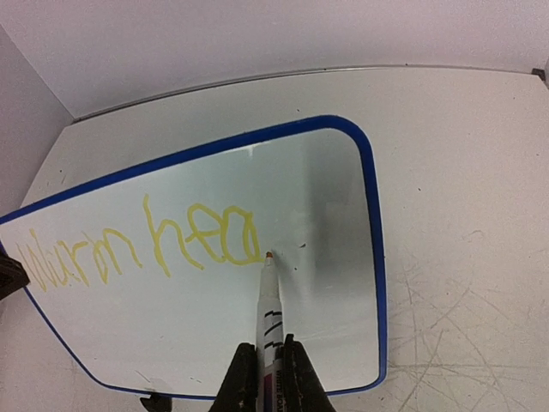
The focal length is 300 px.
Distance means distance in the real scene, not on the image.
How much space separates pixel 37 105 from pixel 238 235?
77.1cm

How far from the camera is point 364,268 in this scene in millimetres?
154

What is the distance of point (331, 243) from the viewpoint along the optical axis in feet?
0.49

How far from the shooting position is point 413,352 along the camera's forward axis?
0.23 m

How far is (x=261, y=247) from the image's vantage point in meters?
0.16

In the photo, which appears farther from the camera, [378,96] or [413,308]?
[378,96]

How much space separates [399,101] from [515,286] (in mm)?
298

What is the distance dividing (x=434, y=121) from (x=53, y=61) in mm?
805

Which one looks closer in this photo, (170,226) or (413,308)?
(170,226)

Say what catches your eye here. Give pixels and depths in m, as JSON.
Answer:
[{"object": "white marker", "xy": [268, 309], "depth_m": 0.107}]

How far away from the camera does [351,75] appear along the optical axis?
1.483ft

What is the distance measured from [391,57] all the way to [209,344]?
1.723 feet

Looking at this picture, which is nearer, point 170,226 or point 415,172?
point 170,226

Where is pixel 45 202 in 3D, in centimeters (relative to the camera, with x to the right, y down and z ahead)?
(-15.4, -0.2, 16.5)

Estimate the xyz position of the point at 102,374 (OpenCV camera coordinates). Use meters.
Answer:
(-0.173, 0.176, 0.240)

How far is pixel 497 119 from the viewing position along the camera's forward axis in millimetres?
332

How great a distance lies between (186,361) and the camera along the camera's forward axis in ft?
0.68

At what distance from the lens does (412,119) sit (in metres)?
0.37
